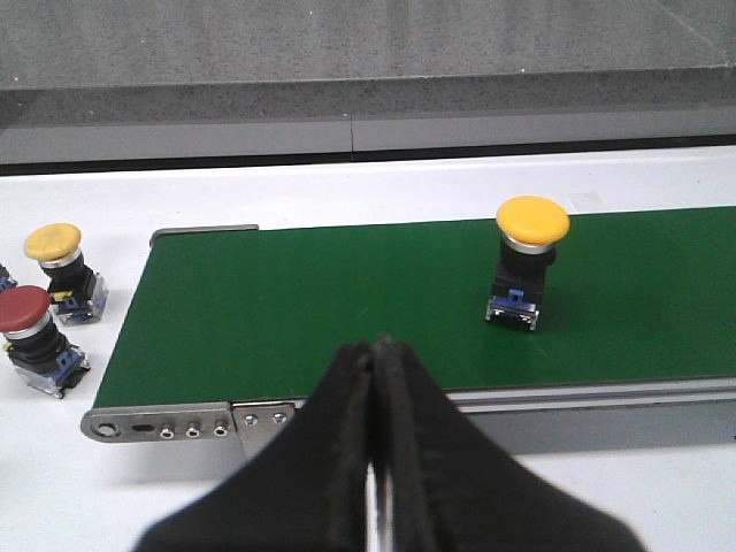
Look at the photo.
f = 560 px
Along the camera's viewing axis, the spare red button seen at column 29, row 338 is 35.8 cm out.
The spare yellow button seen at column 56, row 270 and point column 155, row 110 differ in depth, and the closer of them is the spare yellow button seen at column 56, row 270.
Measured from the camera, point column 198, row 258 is 39.7 cm away.
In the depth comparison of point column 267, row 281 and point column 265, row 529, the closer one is point column 265, row 529.
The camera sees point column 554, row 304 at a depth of 35.4 cm.
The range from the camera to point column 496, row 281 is 32.4 cm.
